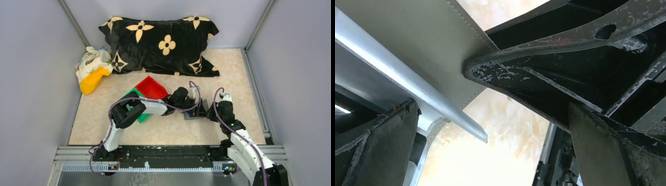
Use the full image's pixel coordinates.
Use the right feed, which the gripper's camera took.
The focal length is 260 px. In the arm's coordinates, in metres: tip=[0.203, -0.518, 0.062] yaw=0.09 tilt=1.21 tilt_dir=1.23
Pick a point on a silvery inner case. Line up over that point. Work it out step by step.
Silvery inner case: pixel (384, 58)
Where the gripper would land: (462, 106)
Error right in the picture ~ -0.067 m
Error up in the picture ~ 0.017 m
Picture right, in the arm's axes = (cos(yaw), sin(yaw)) = (cos(0.09), sin(0.09)) = (0.996, 0.090)
Picture up, in the arm's axes = (-sin(yaw), cos(yaw)) = (-0.090, 0.996)
Move = error right * picture right + error up * picture up = -0.067 * (0.996, 0.090) + 0.017 * (-0.090, 0.996) = (-0.068, 0.011) m
New position = tip + move = (0.203, -0.518) + (-0.068, 0.011) = (0.135, -0.507) m
Length of the move = sqrt((-0.068)**2 + 0.011**2) = 0.069 m
Lined up already (within 0.02 m)? 0.069 >= 0.02, so no
